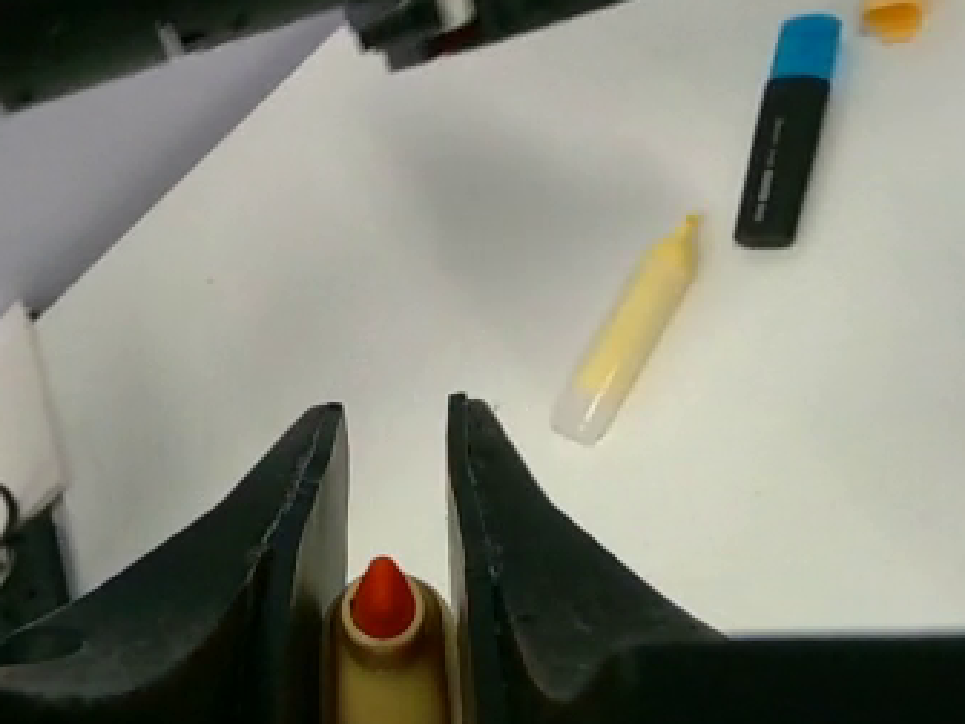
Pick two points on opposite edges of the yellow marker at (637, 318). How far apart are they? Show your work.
Physical size ≈ 10.4 cm
Edge pixels: (569, 438), (696, 216)
Apparent size = √((696 - 569)² + (438 - 216)²) = 256 px
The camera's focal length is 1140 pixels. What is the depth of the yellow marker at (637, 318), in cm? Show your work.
Depth = focal length × physical size / apparent size = 1140 × 10.4 / 256 = 46.3 cm
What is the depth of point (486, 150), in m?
0.56
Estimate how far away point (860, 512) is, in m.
0.37
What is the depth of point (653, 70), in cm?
52.8
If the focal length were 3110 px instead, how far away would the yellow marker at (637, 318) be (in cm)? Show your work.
Depth = focal length × physical size / apparent size = 3110 × 10.4 / 256 = 126.3 cm
